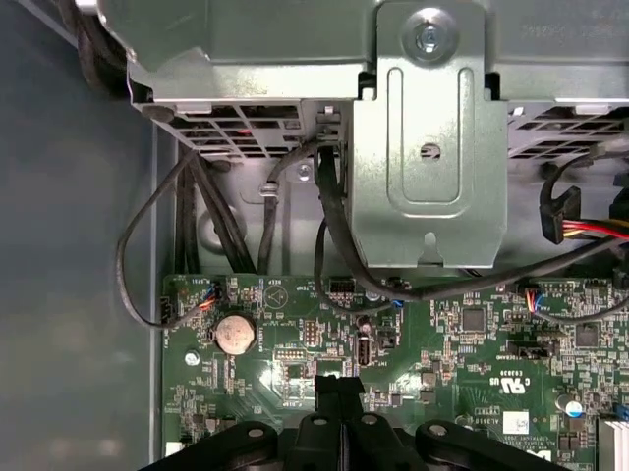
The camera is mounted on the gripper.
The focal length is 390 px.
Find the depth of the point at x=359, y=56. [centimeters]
The depth is 12.2 centimeters.
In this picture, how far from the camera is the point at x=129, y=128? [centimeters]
Somewhere near 17.3 centimeters.
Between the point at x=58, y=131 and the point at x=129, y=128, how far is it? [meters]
Approximately 0.050 meters.
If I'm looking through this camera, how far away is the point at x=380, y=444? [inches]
The depth is 3.8 inches.
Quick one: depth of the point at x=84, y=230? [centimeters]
Its depth is about 14.1 centimeters.
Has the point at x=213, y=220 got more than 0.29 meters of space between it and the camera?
nope
